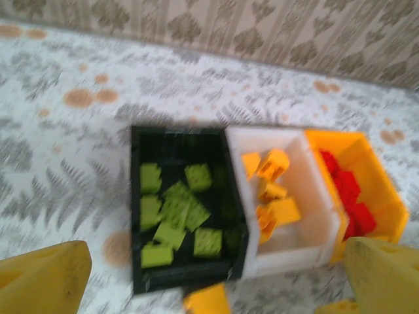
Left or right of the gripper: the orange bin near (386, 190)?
right
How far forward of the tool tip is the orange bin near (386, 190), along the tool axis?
9 in
